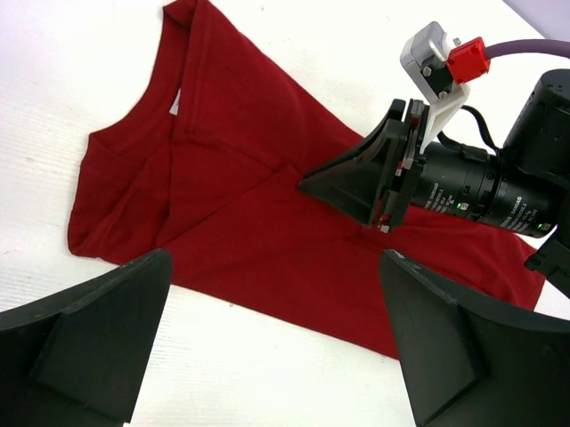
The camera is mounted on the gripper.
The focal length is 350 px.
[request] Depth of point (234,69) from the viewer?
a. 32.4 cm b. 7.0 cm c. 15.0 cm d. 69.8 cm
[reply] a
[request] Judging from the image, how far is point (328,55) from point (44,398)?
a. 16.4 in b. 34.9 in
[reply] a
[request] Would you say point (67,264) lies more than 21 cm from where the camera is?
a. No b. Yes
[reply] b
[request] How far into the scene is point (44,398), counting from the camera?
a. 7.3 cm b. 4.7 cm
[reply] a
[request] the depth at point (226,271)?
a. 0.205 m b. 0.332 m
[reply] b
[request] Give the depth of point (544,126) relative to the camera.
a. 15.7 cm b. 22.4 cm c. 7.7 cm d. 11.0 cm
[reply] b
